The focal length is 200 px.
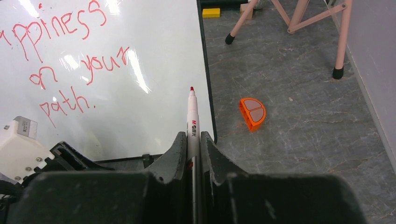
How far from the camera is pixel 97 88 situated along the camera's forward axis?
0.339 meters

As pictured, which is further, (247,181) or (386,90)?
(386,90)

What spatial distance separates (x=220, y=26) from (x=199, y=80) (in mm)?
310

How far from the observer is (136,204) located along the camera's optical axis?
0.035m

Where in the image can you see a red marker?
(192, 114)

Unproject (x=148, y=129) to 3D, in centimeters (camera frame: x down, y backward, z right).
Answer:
(3.0, -36.0, -8.7)

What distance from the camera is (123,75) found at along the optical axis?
1.086 feet

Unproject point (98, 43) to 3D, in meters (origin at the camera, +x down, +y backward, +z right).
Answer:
(-0.110, -0.317, -0.156)

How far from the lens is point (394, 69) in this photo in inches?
14.80

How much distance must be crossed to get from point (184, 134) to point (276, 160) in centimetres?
29.2

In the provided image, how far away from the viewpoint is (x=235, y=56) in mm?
507

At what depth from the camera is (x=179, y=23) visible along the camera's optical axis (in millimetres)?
305

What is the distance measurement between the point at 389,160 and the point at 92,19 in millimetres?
555

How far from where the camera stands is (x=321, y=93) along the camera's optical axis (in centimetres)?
43.2

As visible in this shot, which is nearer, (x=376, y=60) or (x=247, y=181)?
(x=247, y=181)

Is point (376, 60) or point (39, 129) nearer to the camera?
point (39, 129)

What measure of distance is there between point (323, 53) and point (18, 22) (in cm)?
61.0

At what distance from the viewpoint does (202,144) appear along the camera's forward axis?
0.414ft
